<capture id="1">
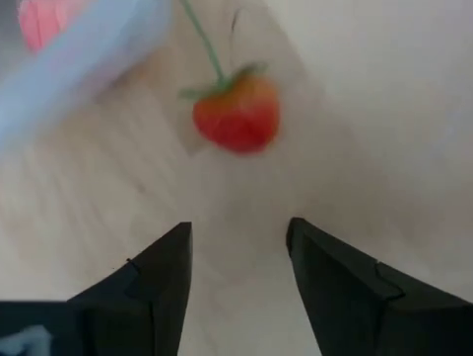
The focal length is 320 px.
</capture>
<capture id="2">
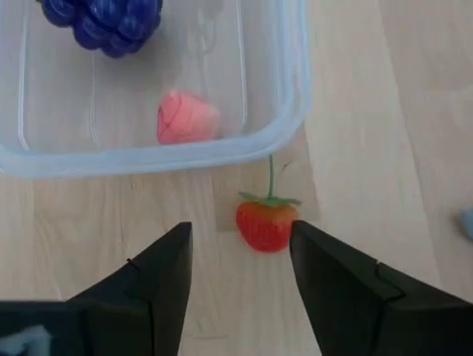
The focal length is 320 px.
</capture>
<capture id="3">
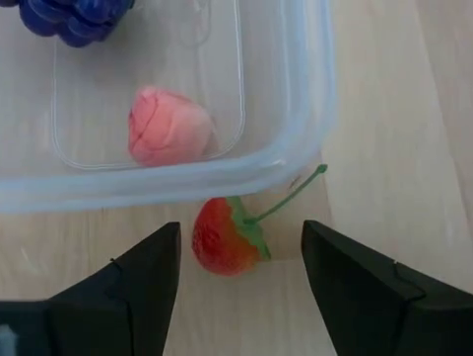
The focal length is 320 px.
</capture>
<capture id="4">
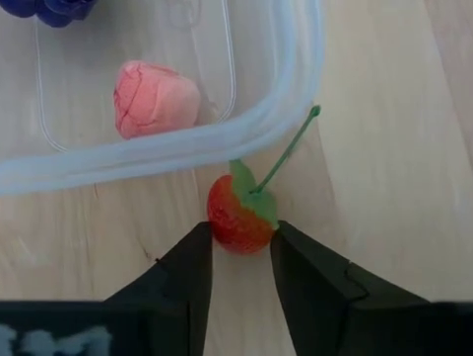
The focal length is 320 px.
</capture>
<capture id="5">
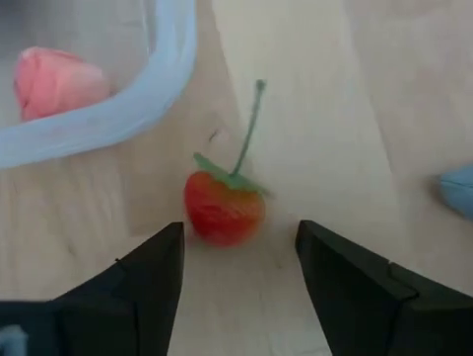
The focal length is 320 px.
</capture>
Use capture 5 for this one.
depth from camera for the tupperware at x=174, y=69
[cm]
11.2 centimeters
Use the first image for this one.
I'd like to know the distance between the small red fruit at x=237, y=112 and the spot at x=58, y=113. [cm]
5.5 centimeters
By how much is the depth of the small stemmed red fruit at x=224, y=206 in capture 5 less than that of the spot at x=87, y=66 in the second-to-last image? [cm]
2.3 centimeters
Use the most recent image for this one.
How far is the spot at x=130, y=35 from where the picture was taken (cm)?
11.4 centimeters
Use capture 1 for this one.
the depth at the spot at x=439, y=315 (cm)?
4.7 centimeters
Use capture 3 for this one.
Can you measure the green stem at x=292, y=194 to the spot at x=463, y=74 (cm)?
7.7 centimeters
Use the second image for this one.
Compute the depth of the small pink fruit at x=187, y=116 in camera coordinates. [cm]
13.0 centimeters
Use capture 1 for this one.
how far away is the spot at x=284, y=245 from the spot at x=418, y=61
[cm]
5.5 centimeters
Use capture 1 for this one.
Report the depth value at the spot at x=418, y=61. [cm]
7.4 centimeters
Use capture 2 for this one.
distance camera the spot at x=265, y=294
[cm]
14.2 centimeters
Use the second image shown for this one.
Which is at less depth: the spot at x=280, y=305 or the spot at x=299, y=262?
The spot at x=299, y=262
